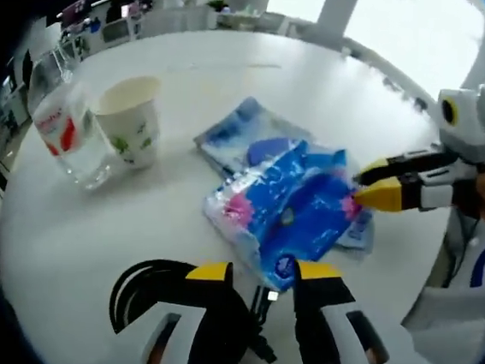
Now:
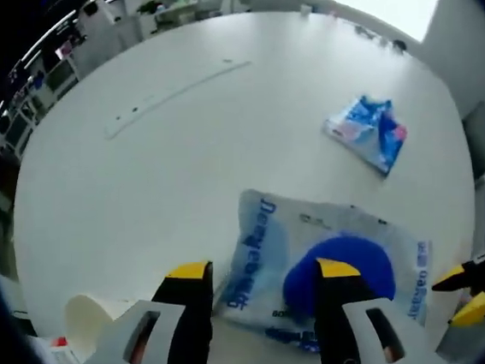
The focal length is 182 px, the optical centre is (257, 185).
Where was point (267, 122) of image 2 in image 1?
[275, 92]
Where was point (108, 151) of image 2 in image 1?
[167, 75]
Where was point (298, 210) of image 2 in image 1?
[273, 118]
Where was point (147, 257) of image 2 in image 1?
[170, 119]
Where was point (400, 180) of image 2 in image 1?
[362, 152]
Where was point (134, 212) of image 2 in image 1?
[174, 101]
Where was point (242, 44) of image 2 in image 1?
[280, 56]
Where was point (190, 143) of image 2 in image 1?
[224, 85]
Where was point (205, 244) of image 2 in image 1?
[211, 121]
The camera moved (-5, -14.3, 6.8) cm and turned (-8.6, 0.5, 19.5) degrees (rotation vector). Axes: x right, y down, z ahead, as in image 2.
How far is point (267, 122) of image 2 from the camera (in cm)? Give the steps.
In image 1: (275, 92)
Lens distortion: too large to triangulate
Depth ≈ 21.5 cm
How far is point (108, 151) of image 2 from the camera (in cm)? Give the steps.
In image 1: (167, 75)
Lens distortion: too large to triangulate
Depth ≈ 19.1 cm
